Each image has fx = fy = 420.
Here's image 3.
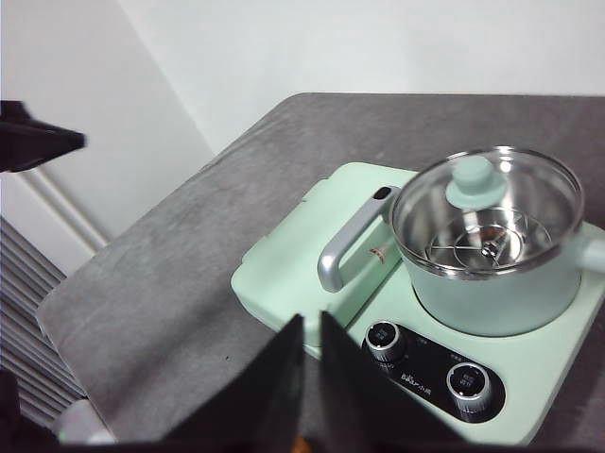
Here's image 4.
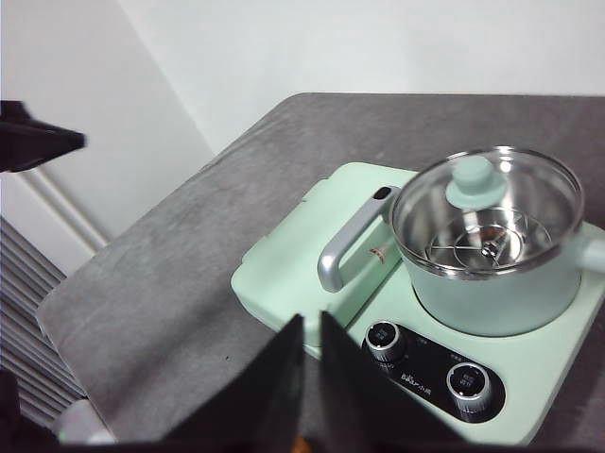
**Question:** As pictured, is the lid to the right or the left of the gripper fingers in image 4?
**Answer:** right

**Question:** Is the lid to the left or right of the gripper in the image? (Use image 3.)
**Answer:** right

